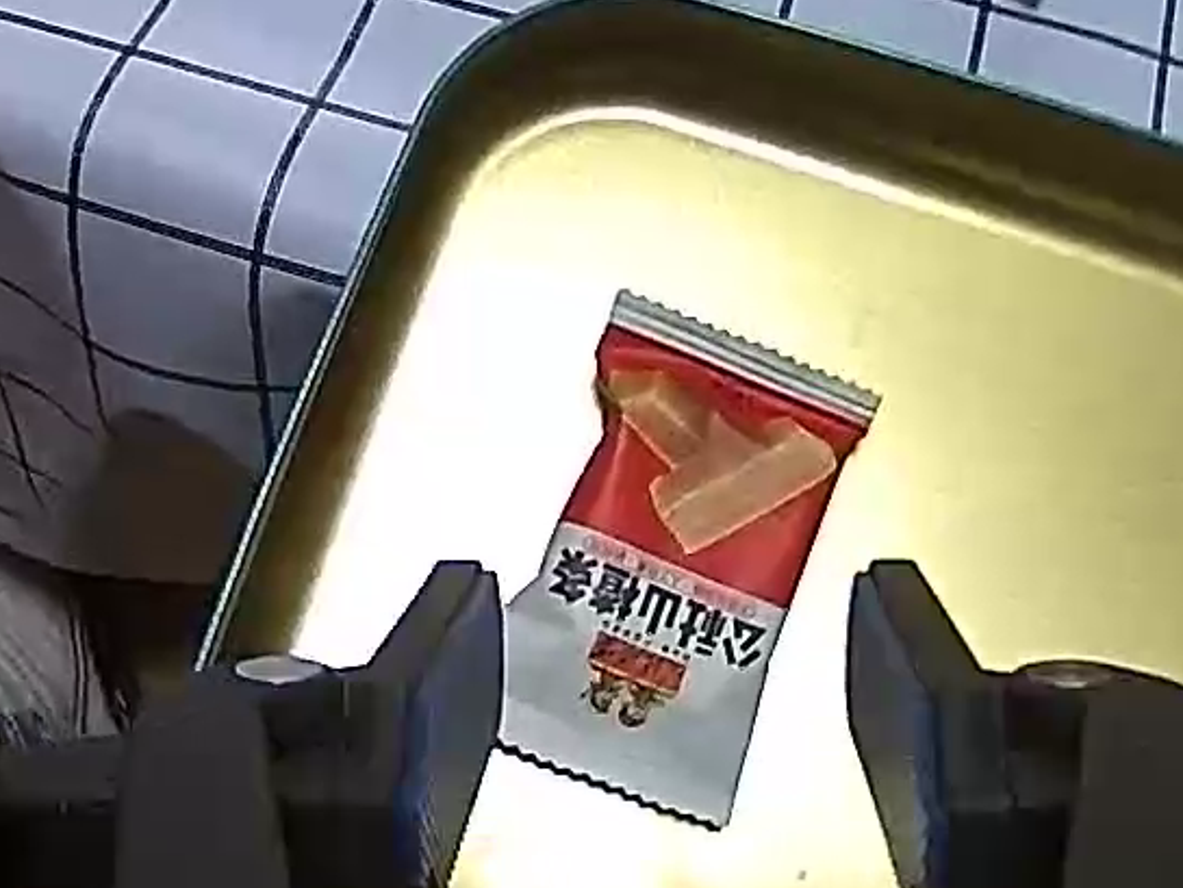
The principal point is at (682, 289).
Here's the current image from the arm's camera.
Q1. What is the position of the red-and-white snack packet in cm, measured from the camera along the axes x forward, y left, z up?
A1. 24.9, 0.8, -6.4

